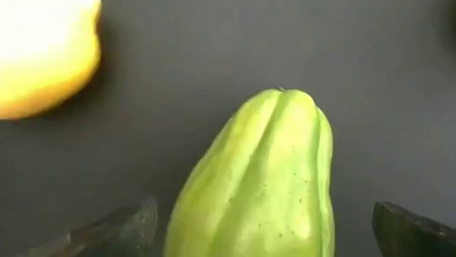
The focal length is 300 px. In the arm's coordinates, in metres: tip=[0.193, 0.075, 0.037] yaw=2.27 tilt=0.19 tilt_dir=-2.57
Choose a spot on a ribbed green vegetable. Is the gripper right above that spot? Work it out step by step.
Ribbed green vegetable: at (258, 213)
Going straight down, the gripper lands at: (270, 210)
Offset right in the image ≈ -0.006 m
Offset up in the image ≈ 0.002 m
Image right, in the arm's axes = (cos(yaw), sin(yaw)) = (cos(2.27), sin(2.27)) = (-0.644, 0.765)
Image up, in the arm's axes = (-sin(yaw), cos(yaw)) = (-0.765, -0.644)
Move = offset right × image right + offset up × image up = -0.006 × (-0.644, 0.765) + 0.002 × (-0.765, -0.644) = (0.002, -0.006) m
New position = tip + move = (0.193, 0.075) + (0.002, -0.006) = (0.195, 0.069) m
Length of the move = √(0.002² + (-0.006)²) = 0.006 m
Lined up (within 0.02 m)? 0.006 < 0.02, so yes
